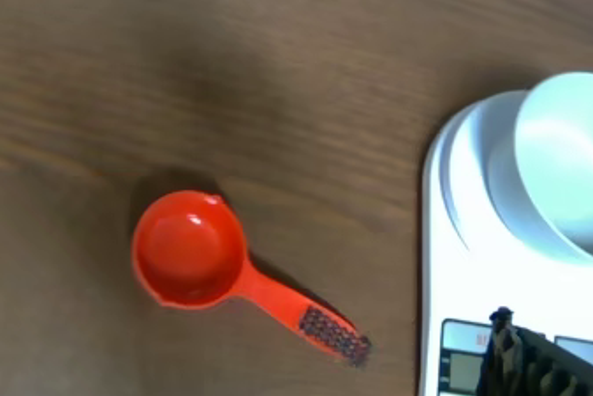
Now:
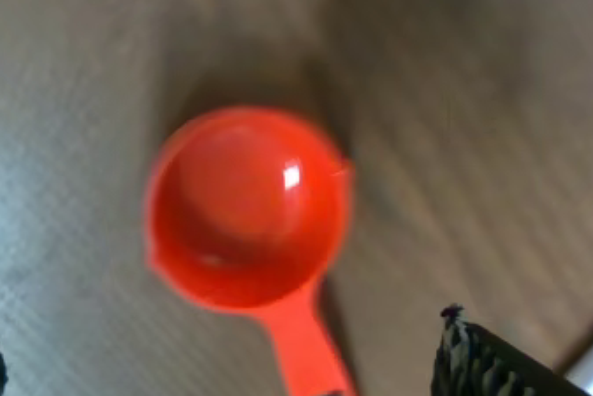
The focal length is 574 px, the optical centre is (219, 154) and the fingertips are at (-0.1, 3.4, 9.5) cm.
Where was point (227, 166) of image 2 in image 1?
[169, 242]
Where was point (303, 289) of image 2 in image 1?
[245, 266]
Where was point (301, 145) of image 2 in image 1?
[189, 203]
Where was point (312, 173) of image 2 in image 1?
[205, 212]
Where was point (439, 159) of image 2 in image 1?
[269, 166]
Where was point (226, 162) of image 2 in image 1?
[166, 242]
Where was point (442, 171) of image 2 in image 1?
[276, 171]
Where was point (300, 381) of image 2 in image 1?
[283, 315]
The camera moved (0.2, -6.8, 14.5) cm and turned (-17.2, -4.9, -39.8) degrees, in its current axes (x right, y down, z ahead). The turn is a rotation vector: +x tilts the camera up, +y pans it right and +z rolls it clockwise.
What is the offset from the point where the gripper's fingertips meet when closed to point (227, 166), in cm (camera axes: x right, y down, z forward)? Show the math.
Same point in image 1: (169, 242)
Lens distortion: small
With the camera's turn undone = (169, 242) rotated by (17.2, 4.9, 39.8) degrees = (228, 46)
Parallax in y = 46 - 166 = -120 px
Pixels from centre = 46 - 154 = -108 px
Depth = (focal length · move down - pixels from centre · move ahead) / parallax = (574 · (-6.8) - (-108) · 14.5) / (-120) = (-3903.2 - (-1566)) / (-120) = -2337.2 / (-120) = 19.5 cm
Right of the camera = (x - centre x) · depth / focal length = (227 - 219) · 19.5 / 574 = 0.3 cm
Down from the camera = (y - centre y) · depth / focal length = (166 - 154) · 19.5 / 574 = 0.4 cm
Offset = (right, down, depth) - fingertips = (0.3, 0.4, 19.5) - (-0.1, 3.4, 9.5) = (0.4, -3.0, 10.0) cm
Would the fingertips close on that exact spot? no
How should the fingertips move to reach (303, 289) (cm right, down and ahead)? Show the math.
Same point in image 1: (245, 266)
Lens distortion: small
With the camera's turn undone = (245, 266) rotated by (17.2, 4.9, 39.8) degrees = (271, 113)
Parallax in y = 113 - 289 = -176 px
Pixels from centre = 113 - 154 = -41 px
Depth = (focal length · move down - pixels from centre · move ahead) / parallax = (574 · (-6.8) - (-41) · 14.5) / (-176) = (-3903.2 - (-594.5)) / (-176) = -3308.7 / (-176) = 18.8 cm
Right of the camera = (x - centre x) · depth / focal length = (303 - 219) · 18.8 / 574 = 2.8 cm
Down from the camera = (y - centre y) · depth / focal length = (289 - 154) · 18.8 / 574 = 4.4 cm
Offset = (right, down, depth) - fingertips = (2.8, 4.4, 18.8) - (-0.1, 3.4, 9.5) = (2.9, 1.0, 9.3) cm
Would the fingertips close on that exact spot? no
